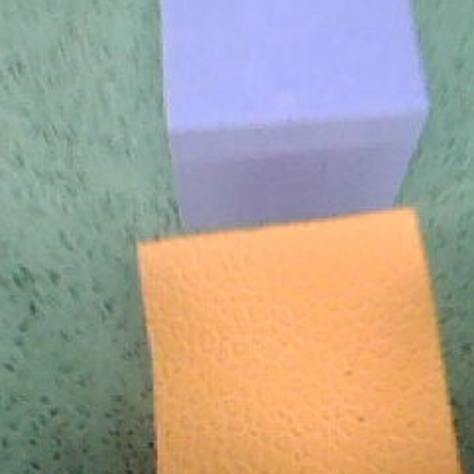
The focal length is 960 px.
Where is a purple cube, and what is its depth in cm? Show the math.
Pixel: (290, 46)
Edges: (163, 73), (420, 55)
Size in the image = sqrt((420 - 163)^2 + (73 - 55)^2) = 258 px
Actual size ≈ 6.0 cm
Distance = focal length * actual size / size in the image = 960 * 6.0 / 258 = 22.3 cm
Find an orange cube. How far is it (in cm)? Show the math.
Pixel: (294, 339)
Edges: (156, 409), (441, 364)
Size in the image = sqrt((441 - 156)^2 + (409 - 364)^2) = 289 px
Actual size ≈ 5.7 cm
Distance = focal length * actual size / size in the image = 960 * 5.7 / 289 = 18.9 cm
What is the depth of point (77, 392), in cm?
24.5
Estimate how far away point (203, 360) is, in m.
0.191
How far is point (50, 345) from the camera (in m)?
0.250
